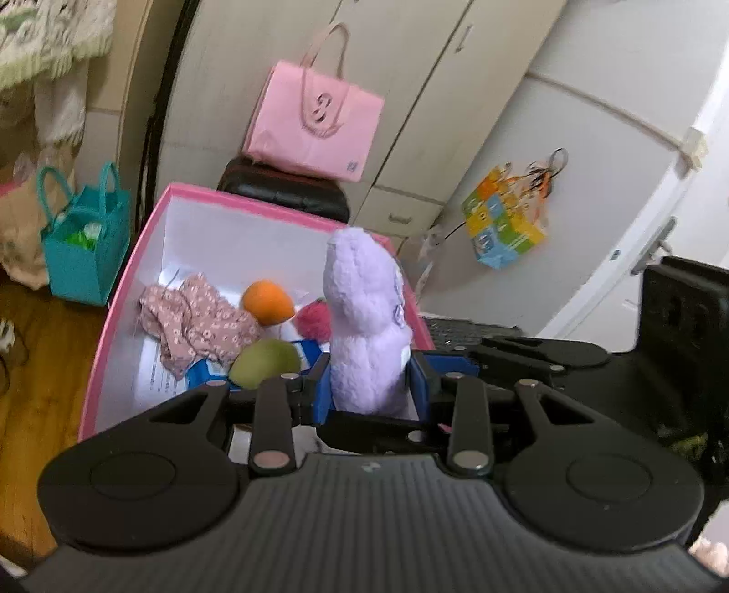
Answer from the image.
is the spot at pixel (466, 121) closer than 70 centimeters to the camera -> No
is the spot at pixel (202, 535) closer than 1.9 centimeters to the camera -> No
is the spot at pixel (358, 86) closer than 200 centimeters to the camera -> Yes
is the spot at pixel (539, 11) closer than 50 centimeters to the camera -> No
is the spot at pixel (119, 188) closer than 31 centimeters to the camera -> No
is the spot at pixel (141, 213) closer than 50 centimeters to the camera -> No
